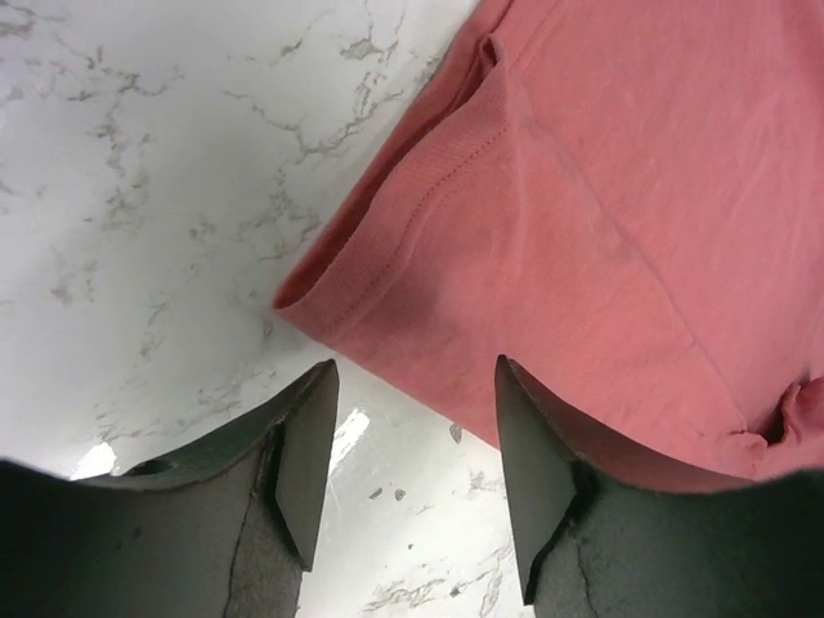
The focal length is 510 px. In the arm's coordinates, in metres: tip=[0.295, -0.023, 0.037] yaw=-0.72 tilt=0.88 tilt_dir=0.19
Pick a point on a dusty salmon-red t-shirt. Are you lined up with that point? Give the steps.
Dusty salmon-red t-shirt: pixel (590, 206)
Going straight down, the gripper lands at: (367, 352)
Offset right in the image: about 0.112 m
Offset up in the image: about 0.047 m
Image right, in the arm's axes = (cos(yaw), sin(yaw)) = (cos(-0.72), sin(-0.72)) = (0.752, -0.659)
Image up, in the arm's axes = (-sin(yaw), cos(yaw)) = (0.659, 0.752)
Move = offset right * image right + offset up * image up = 0.112 * (0.752, -0.659) + 0.047 * (0.659, 0.752) = (0.115, -0.038) m
Target = tip + move = (0.295, -0.023) + (0.115, -0.038) = (0.410, -0.061) m
Length of the move = sqrt(0.115^2 + (-0.038)^2) = 0.121 m
Lined up (within 0.02 m)? 0.121 >= 0.02, so no
